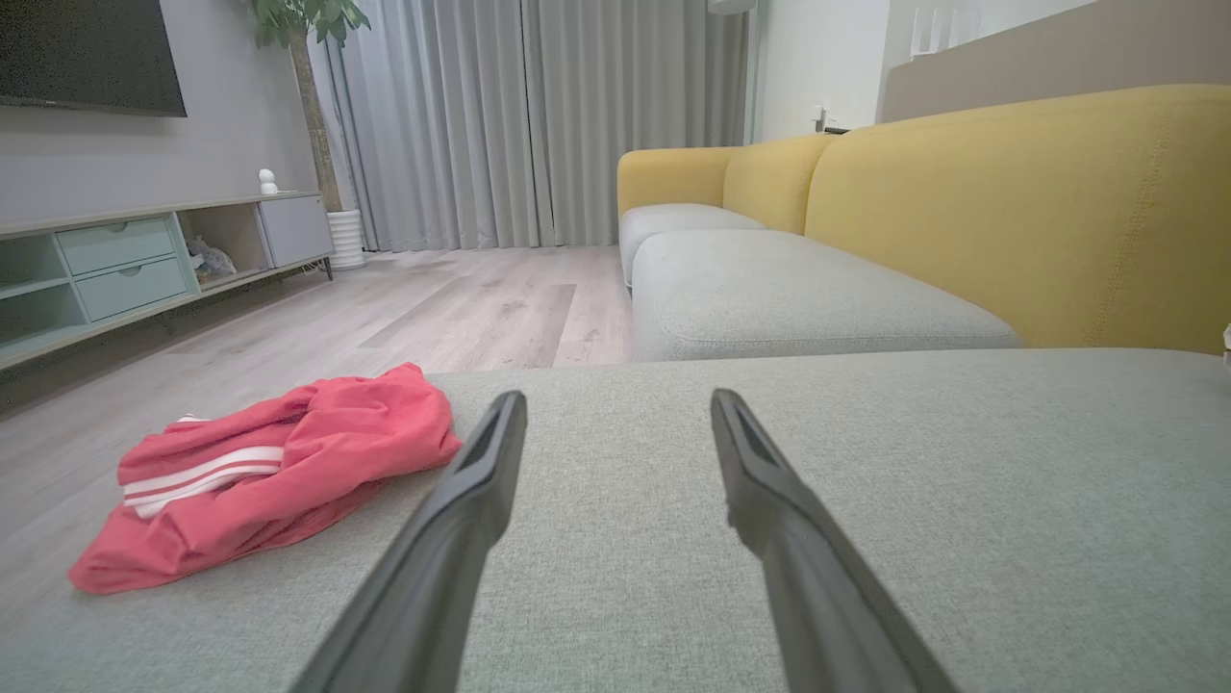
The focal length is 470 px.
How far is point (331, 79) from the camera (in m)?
3.227
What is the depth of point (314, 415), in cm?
29.8
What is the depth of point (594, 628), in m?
0.206
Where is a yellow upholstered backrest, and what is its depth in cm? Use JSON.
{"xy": [1044, 205], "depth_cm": 70.5}
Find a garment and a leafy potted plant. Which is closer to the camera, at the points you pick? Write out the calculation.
Garment: at (207, 508), depth ≈ 24.5 cm
Leafy potted plant: at (331, 25), depth ≈ 246.0 cm
Compare the depths: 24.5 < 246.0
Answer: garment
